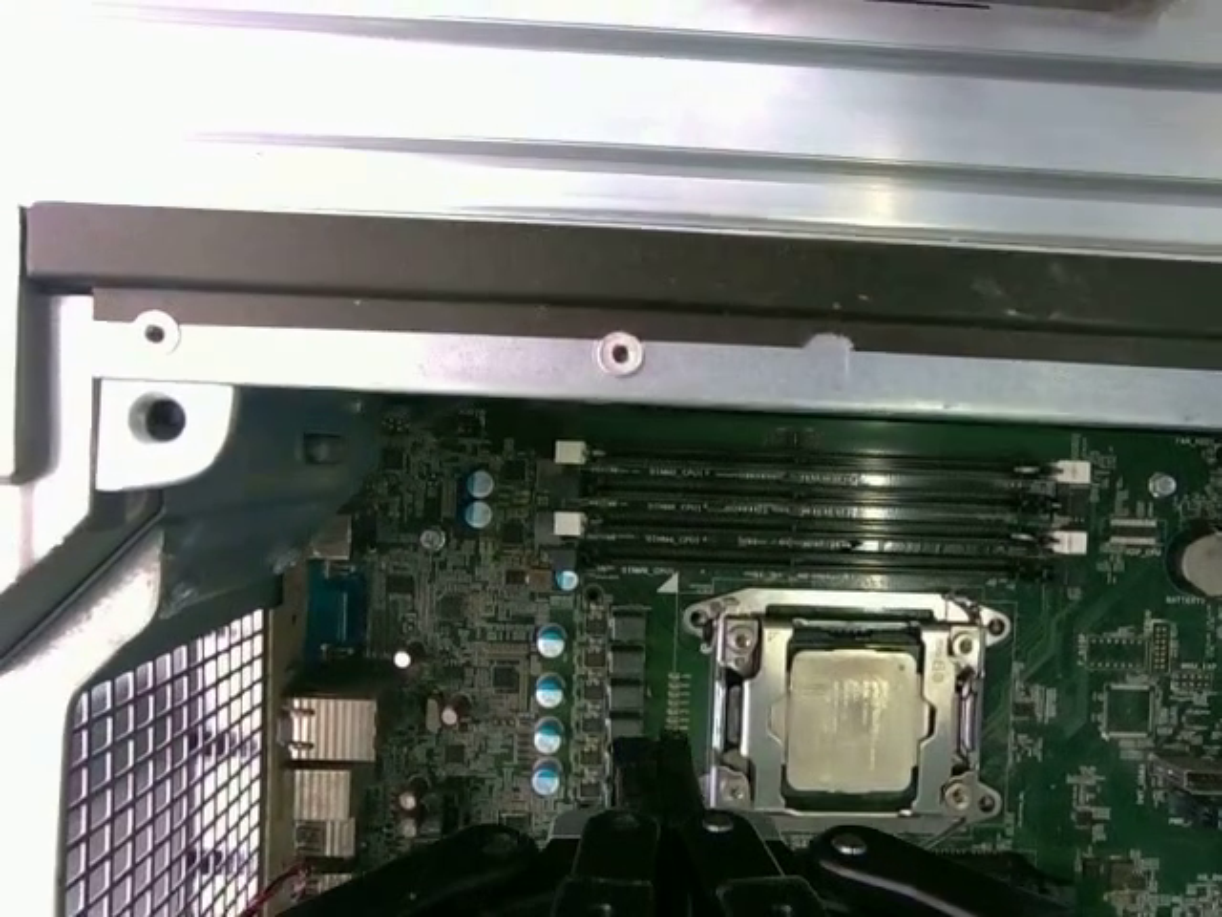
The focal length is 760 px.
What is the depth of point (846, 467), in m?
0.232
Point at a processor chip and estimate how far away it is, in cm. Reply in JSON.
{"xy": [854, 705], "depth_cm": 22.6}
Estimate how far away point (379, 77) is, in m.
0.250
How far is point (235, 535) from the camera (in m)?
0.128
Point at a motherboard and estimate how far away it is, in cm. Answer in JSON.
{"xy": [930, 631], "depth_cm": 22.8}
